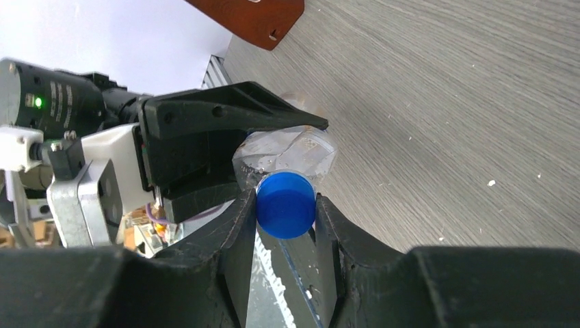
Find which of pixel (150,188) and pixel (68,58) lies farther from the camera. pixel (68,58)
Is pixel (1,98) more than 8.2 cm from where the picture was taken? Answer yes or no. yes
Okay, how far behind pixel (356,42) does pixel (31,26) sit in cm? 21 cm
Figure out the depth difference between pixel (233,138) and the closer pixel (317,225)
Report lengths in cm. 11 cm
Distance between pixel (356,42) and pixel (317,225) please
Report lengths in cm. 28 cm
